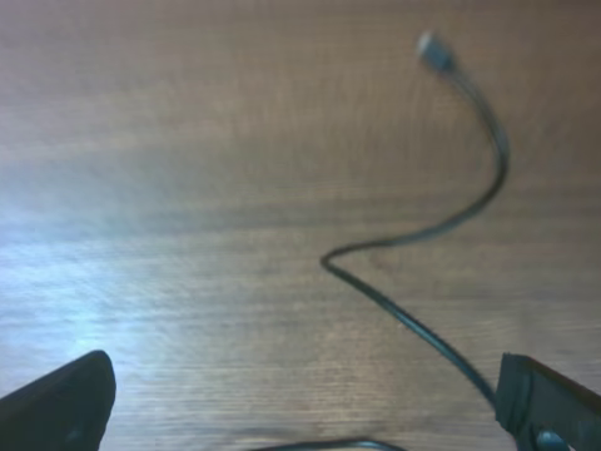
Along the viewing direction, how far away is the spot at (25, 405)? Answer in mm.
67 millimetres.

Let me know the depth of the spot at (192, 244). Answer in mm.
229 millimetres.

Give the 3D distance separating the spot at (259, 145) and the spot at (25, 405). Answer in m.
0.19 metres.

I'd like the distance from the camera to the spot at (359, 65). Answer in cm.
24 centimetres.

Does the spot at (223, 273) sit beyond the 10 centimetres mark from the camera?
Yep.

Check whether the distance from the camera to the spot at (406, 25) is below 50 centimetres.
Yep.

